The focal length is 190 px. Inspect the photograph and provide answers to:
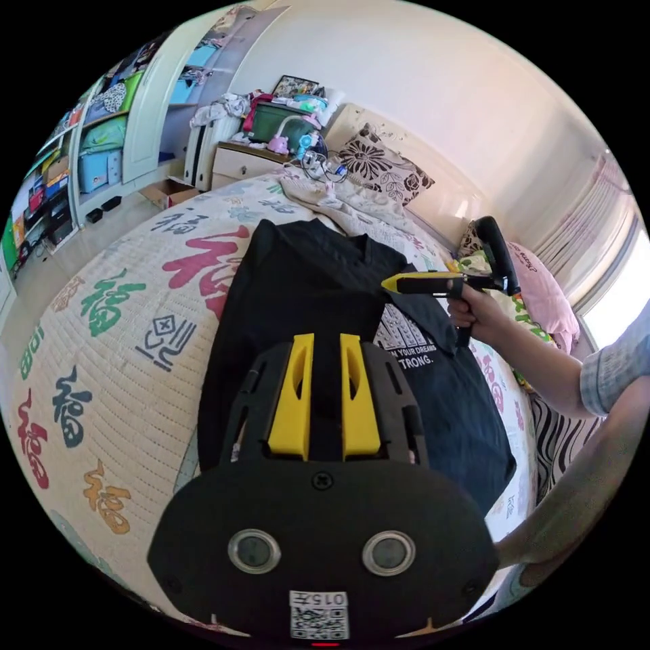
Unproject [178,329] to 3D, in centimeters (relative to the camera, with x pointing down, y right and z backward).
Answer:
(-0.2, -17.5, -18.3)

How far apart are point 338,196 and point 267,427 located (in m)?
0.933

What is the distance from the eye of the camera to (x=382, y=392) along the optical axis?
0.080 m

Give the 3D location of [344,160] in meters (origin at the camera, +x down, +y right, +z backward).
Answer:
(-1.048, 0.110, -0.883)

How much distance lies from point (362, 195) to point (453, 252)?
1.091 m

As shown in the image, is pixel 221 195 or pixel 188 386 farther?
pixel 221 195

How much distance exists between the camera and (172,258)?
9.18 inches

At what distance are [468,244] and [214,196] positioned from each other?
176.4 cm

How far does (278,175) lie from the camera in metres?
0.640

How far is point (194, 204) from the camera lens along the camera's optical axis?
339mm

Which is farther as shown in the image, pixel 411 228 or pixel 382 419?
pixel 411 228

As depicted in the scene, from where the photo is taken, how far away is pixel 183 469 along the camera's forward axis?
11.1 cm

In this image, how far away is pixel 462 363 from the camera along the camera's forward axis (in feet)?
1.248

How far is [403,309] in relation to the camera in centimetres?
38.9

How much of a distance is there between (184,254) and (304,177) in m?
0.840

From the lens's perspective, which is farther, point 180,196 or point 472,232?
point 472,232

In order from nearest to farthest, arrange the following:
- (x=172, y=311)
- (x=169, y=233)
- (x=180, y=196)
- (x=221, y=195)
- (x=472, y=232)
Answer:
(x=172, y=311), (x=169, y=233), (x=221, y=195), (x=180, y=196), (x=472, y=232)

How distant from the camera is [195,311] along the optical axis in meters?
0.206

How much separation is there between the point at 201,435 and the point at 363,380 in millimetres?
155

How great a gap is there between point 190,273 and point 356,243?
418 millimetres

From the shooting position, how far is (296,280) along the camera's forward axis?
0.302m

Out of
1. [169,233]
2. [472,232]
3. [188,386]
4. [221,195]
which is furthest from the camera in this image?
[472,232]

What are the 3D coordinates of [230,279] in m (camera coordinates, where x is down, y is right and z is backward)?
(-0.077, -0.144, -0.256)
